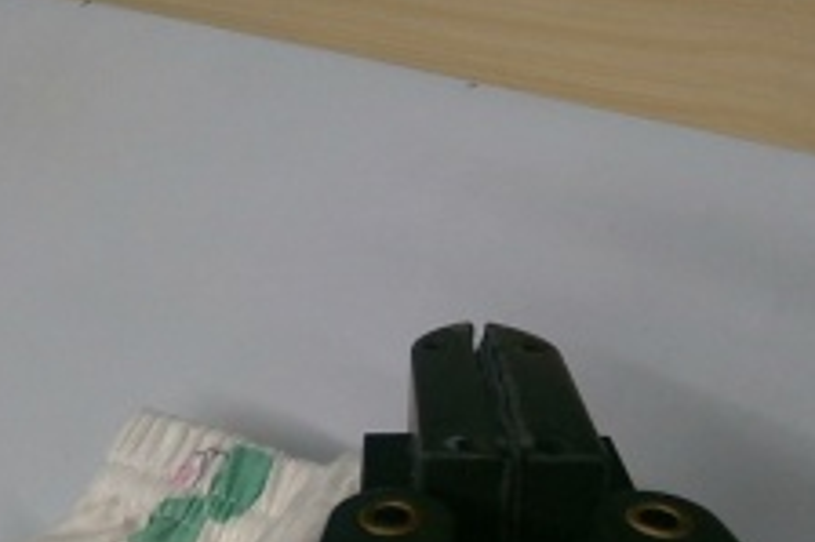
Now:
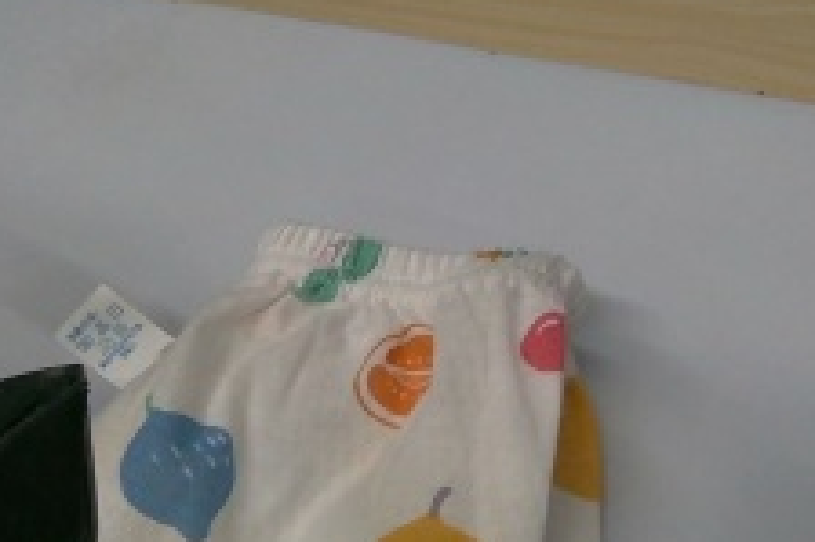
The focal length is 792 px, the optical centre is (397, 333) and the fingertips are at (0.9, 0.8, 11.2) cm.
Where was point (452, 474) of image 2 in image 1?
out of view
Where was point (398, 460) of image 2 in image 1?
out of view
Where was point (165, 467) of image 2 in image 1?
out of view
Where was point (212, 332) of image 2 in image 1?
out of view
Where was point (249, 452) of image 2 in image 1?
out of view
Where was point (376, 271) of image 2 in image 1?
[262, 502]
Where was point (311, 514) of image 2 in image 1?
out of view
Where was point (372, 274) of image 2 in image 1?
[256, 508]
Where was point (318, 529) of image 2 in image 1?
out of view
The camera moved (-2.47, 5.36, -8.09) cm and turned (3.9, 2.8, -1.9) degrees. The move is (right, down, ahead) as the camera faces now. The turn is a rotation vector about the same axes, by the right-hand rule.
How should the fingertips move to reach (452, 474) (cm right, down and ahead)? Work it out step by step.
Match in image 1: out of view, so can't triangulate
Estimated depth ≈ 16.2 cm
Right of the camera = (x − centre x) × depth / focal length = (452 − 397) × 16.2 / 792 = 1.1 cm
Down from the camera = (y − centre y) × depth / focal length = (474 − 333) × 16.2 / 792 = 2.9 cm
From the fingertips = (right, down, depth) − fingertips = (1.1, 2.9, 16.2) − (0.9, 0.8, 11.2) = (0.2, 2.1, 5.0) cm
If I closed now, would that point be between the fingertips? no
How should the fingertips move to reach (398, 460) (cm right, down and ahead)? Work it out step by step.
Match in image 1: out of view, so can't triangulate
Estimated depth ≈ 17.2 cm
Right of the camera = (x − centre x) × depth / focal length = (398 − 397) × 17.2 / 792 = 0.0 cm
Down from the camera = (y − centre y) × depth / focal length = (460 − 333) × 17.2 / 792 = 2.8 cm
From the fingertips = (right, down, depth) − fingertips = (0.0, 2.8, 17.2) − (0.9, 0.8, 11.2) = (-0.9, 2.0, 6.0) cm
If I closed now, would that point be between the fingertips? no
